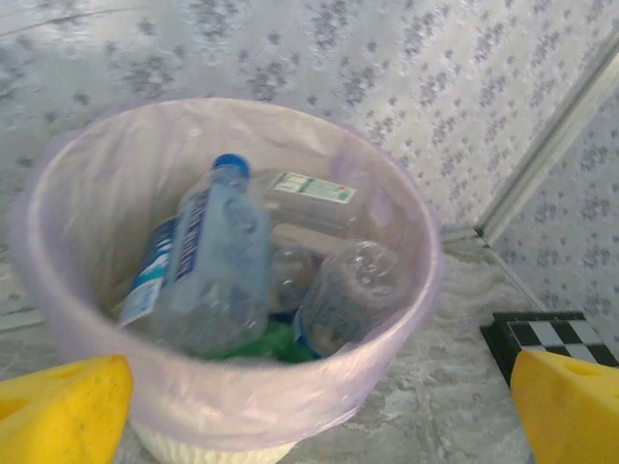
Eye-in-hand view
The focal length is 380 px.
The camera sees the spot at pixel (456,30) at a depth of 448 millimetres.
From the camera's viewpoint, the farther of the spot at pixel (387,170) and the spot at pixel (41,374) is the spot at pixel (387,170).
The range from the camera to the spot at pixel (574,113) is 630 millimetres.
The photo places the spot at pixel (387,219) at a depth of 334 millimetres.
Taking depth into account, the spot at pixel (440,51) and the spot at pixel (574,113) are 328 millimetres apart.
Looking at the spot at pixel (373,288) and the spot at pixel (440,51), the camera sits closer to the spot at pixel (373,288).
